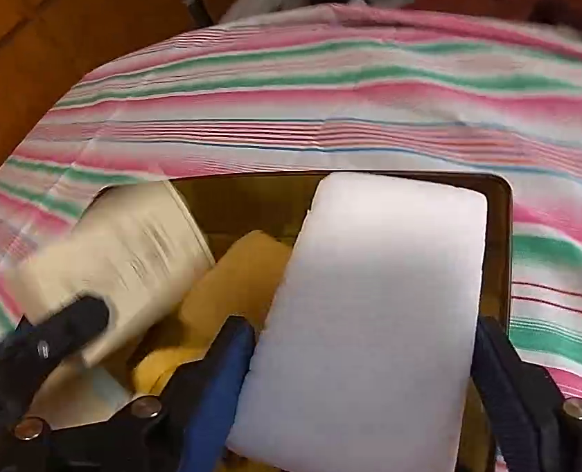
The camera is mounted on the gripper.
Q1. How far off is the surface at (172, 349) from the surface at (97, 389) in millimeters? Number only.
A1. 58

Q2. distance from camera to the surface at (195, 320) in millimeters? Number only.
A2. 197

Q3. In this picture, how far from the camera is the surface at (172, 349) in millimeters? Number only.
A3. 191

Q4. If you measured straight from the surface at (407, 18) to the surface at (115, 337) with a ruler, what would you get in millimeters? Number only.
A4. 345

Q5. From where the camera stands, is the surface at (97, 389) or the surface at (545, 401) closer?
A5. surface at (545, 401)

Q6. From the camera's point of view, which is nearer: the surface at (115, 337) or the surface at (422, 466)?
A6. surface at (422, 466)

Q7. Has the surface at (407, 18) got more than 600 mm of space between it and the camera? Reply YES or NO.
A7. NO

